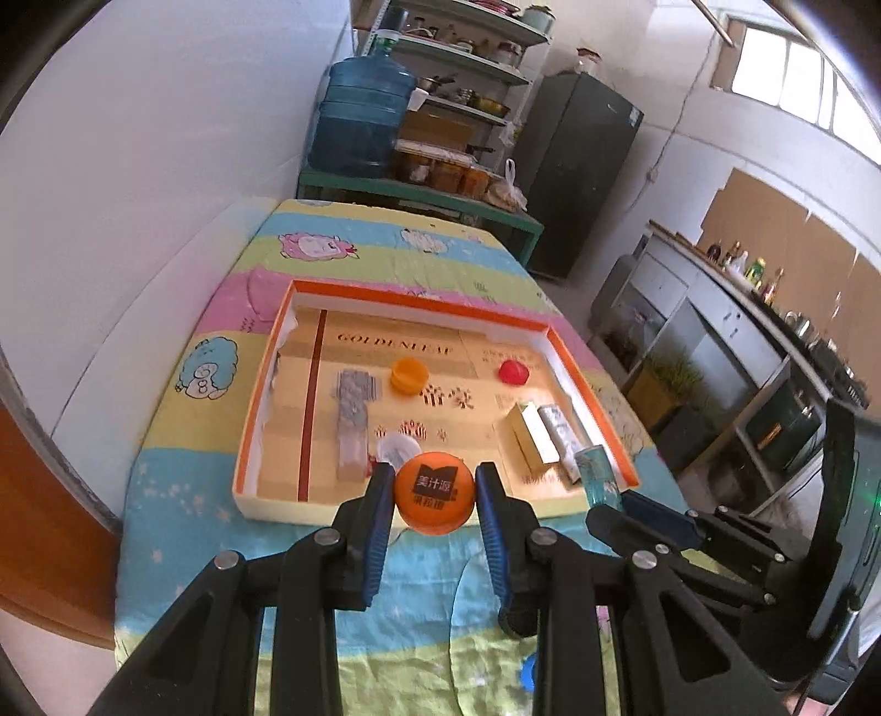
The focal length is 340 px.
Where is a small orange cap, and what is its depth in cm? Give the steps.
Pixel: (408, 374)
Edge pixels: (390, 376), (429, 376)
Apparent span = 429 - 390 = 39 px
Actual span: about 3.3 cm
Depth = focal length * actual span / apparent span = 340 * 3.3 / 39 = 28.8 cm
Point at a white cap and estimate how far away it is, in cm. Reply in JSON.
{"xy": [397, 446], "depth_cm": 22.5}
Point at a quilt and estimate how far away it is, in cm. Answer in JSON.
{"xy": [180, 495], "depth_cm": 15.7}
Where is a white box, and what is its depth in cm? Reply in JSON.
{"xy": [534, 437], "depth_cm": 26.3}
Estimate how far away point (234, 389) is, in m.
0.23
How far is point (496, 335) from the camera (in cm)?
38.7
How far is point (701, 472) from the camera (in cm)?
100.8
